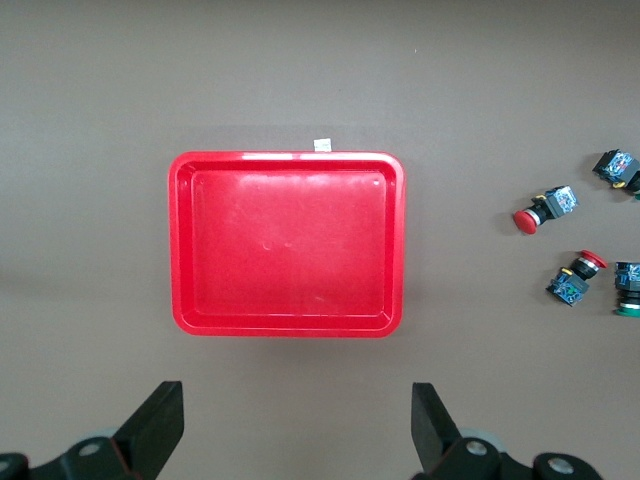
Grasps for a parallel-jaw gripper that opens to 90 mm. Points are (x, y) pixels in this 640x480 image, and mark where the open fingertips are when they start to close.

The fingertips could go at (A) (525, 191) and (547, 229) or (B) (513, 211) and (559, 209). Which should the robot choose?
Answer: A

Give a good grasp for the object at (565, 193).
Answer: [[530, 190], [551, 225]]

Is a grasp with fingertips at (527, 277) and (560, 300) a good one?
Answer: No

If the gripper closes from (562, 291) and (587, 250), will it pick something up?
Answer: No

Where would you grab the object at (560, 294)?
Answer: [[557, 303], [587, 248]]

